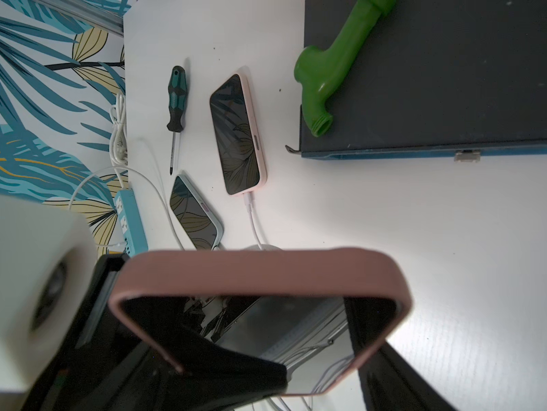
Query: Next, the distance between pixel x=314, y=92 and pixel x=110, y=69. (in millimetres) No need to be exact. Leave out the unit.
Result: 679
Query: What distance is pixel x=111, y=230 from the camera at? (in millimetres) No need to be exact. Leave out the unit.
Result: 643
Query: Is pixel x=344, y=145 nearer to the camera than pixel x=176, y=235, or the other way round?
Result: pixel x=344, y=145
Query: What's the 3D distance pixel x=176, y=235 to pixel x=111, y=230? (in millimetres) No need to be exact. Leave out the unit.
Result: 330
Query: farther from camera: pixel x=110, y=69 or pixel x=240, y=73?
Result: pixel x=110, y=69
Query: At what distance from the camera does pixel x=314, y=92 appear? (in millimetres) No need to be exact. Leave out the unit.
Result: 187
Query: Find the distance between pixel x=404, y=162 and the camera. (in millimetres) No need to be exact. Leave out the unit.
Result: 209
